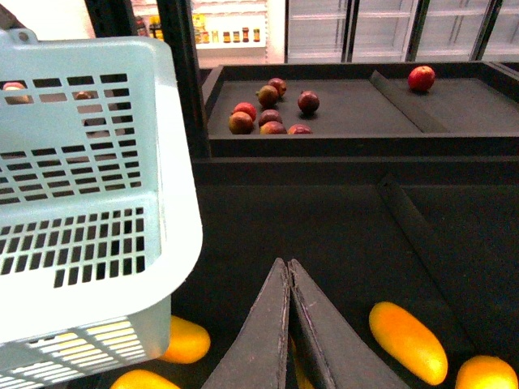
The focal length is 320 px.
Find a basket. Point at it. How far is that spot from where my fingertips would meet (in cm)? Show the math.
Where the fingertips would meet: pixel (285, 270), depth ~ 10.0 cm
Basket: pixel (101, 224), depth ~ 39.7 cm
Forward = object depth - fingertip depth = 39.7 - 10.0 = 29.7 cm
Right of the fingertips ~ -20.3 cm
Down from the fingertips ~ 1.0 cm
Straight-line distance = sqrt(forward**2 + right**2 + down**2) = sqrt(29.7**2 + (-20.3)**2 + 1.0**2) = 36.0 cm
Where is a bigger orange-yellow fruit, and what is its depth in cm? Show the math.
Pixel: (409, 342)
Edges: (396, 358), (423, 325)
Size in pixels = sqrt((423 - 396)**2 + (358 - 325)**2) = 43 px
Physical size ~ 6.1 cm
Depth = focal length * physical size / size in pixels = 320 * 6.1 / 43 = 45.4 cm
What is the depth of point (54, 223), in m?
0.39
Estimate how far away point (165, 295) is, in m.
0.14
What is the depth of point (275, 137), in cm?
89.3
